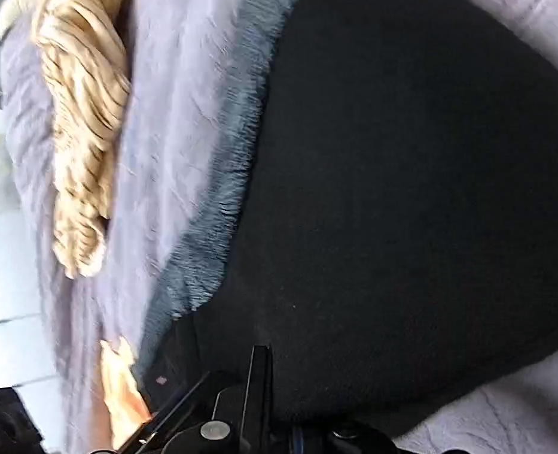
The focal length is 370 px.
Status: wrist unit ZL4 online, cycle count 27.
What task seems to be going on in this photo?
Handling or folding cloth

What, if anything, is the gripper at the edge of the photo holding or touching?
It appears to be touching or right up against a piece of black fabric.

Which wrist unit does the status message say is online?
The status message says wrist unit ZL4 is online.

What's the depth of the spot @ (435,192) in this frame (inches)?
5.8 inches

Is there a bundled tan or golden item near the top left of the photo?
Yes, a bundled tan or golden item is near the top left.

